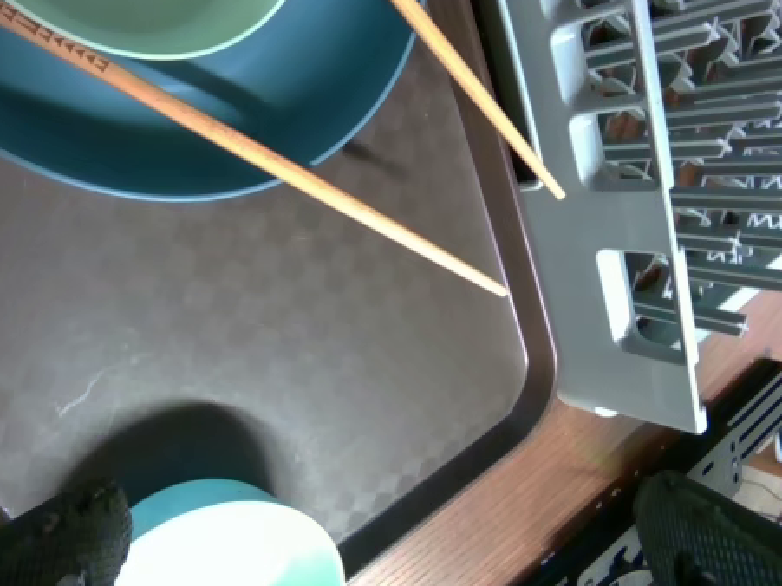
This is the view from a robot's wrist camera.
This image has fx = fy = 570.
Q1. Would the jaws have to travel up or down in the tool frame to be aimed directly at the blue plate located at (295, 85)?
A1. Up

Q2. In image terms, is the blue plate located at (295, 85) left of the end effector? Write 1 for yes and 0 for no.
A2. 1

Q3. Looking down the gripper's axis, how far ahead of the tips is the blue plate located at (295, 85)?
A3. About 18.4 centimeters

